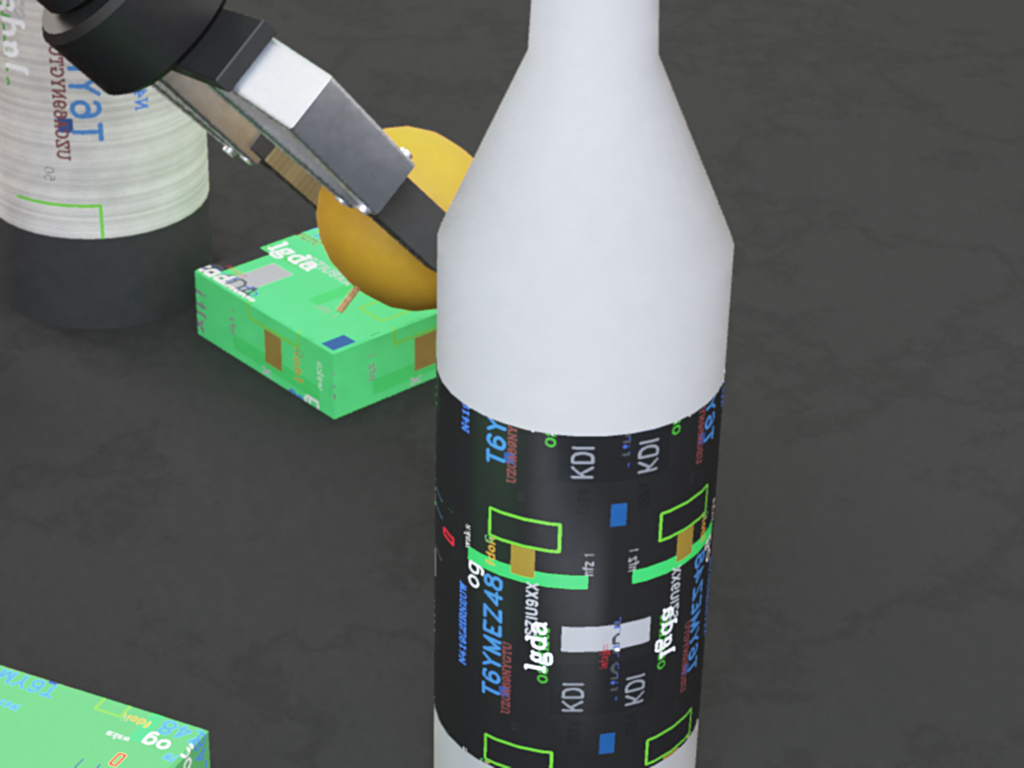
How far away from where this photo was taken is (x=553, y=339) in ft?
1.932

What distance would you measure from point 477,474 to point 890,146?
0.560 metres

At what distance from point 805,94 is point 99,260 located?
0.399 m

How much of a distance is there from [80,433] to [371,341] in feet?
0.369

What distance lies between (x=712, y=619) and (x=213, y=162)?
40.7cm

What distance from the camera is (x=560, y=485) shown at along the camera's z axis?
609 mm

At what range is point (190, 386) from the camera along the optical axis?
36.21 inches

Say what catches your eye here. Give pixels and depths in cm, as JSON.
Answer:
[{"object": "box", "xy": [306, 331], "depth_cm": 89.9}]

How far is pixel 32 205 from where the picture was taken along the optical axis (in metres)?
0.935

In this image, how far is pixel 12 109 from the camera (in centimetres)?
91.9

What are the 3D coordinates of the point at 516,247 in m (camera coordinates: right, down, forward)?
(0.001, -0.033, 0.587)

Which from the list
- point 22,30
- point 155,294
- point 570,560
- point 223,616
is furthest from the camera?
point 155,294

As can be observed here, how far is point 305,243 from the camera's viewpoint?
37.89 inches

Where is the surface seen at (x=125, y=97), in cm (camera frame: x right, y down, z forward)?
(-14.7, -10.9, 91.3)

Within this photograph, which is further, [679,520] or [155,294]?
[155,294]

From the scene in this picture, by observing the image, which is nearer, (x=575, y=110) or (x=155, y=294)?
(x=575, y=110)

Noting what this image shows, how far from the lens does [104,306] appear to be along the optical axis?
37.53 inches

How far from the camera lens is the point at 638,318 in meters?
0.587
